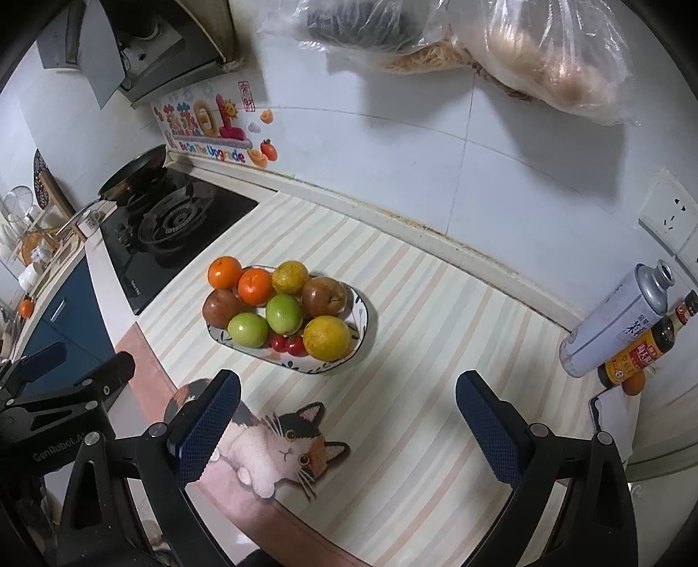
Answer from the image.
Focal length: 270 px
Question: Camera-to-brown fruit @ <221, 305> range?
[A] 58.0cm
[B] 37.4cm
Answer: [B] 37.4cm

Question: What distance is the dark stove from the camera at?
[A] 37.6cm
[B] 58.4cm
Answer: [B] 58.4cm

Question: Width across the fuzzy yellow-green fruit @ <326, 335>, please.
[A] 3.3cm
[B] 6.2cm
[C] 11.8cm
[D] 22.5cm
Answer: [B] 6.2cm

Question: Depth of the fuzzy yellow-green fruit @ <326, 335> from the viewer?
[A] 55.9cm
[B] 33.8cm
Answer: [B] 33.8cm

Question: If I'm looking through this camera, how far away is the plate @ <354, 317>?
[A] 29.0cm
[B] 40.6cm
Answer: [B] 40.6cm

